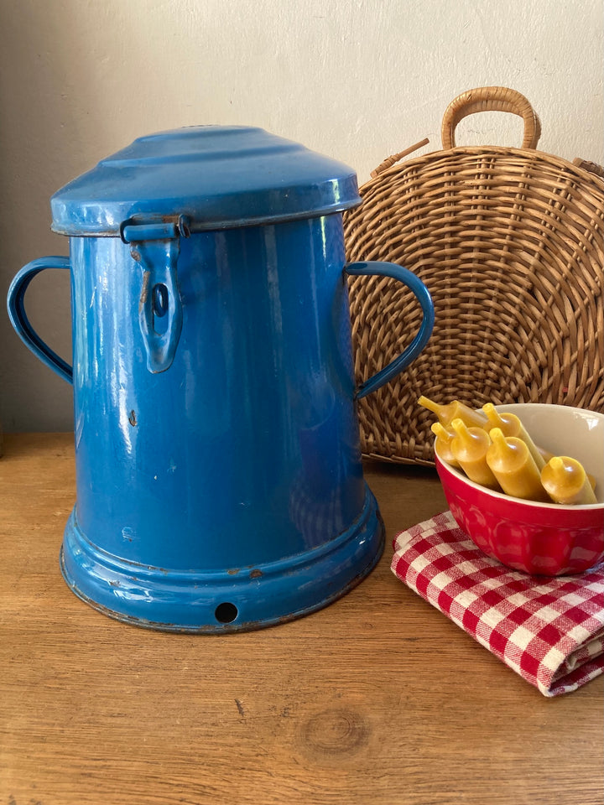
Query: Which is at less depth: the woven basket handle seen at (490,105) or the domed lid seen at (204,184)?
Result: Between the woven basket handle seen at (490,105) and the domed lid seen at (204,184), the one that comes first in depth is the domed lid.
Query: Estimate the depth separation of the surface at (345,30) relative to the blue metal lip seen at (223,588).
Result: The surface at (345,30) is more remote from the camera than the blue metal lip seen at (223,588) by 0.203 meters.
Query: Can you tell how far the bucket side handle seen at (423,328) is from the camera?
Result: From the viewpoint of this photo, the bucket side handle seen at (423,328) is 0.723 meters away.
